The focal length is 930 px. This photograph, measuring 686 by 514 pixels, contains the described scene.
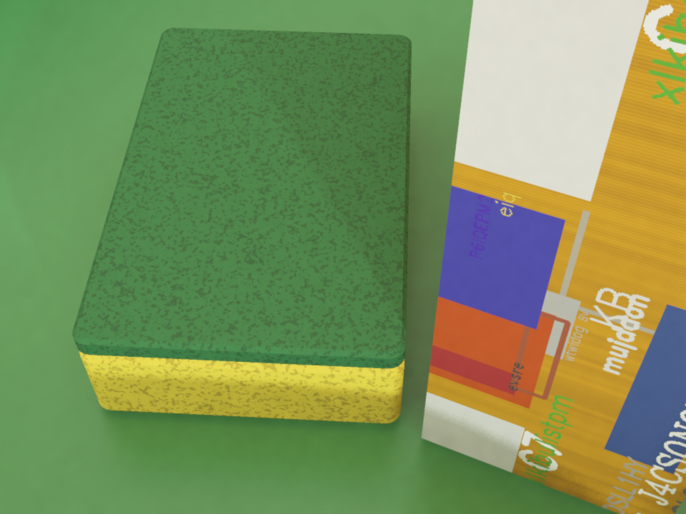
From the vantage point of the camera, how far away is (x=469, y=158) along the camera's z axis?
148mm

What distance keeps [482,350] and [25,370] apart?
0.391 ft

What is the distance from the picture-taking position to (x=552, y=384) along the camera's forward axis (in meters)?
0.183

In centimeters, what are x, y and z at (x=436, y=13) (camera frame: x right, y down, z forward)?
(3.3, -8.6, 32.8)

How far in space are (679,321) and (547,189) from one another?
1.32 inches

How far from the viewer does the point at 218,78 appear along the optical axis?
0.258 m

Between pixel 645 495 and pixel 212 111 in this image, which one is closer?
pixel 645 495

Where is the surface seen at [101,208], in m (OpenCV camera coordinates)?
(-0.070, -0.014, 0.269)

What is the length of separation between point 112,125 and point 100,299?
0.099m

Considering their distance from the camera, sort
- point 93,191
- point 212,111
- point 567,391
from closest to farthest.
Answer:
point 567,391, point 212,111, point 93,191

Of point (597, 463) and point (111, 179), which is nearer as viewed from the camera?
point (597, 463)

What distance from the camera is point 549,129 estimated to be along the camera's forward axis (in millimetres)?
137

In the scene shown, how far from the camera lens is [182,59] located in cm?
26.4

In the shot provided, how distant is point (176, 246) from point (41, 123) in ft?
0.330

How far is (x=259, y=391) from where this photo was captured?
0.213m

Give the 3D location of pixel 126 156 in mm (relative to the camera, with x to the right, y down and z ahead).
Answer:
(-56, -26, 239)

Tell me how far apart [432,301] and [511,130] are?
111mm

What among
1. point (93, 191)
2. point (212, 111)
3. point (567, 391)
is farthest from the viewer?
point (93, 191)

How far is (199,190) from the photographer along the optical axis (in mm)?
231

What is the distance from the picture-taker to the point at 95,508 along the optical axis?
21.0 cm

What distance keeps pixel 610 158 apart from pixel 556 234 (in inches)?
0.78

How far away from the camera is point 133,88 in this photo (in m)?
0.303
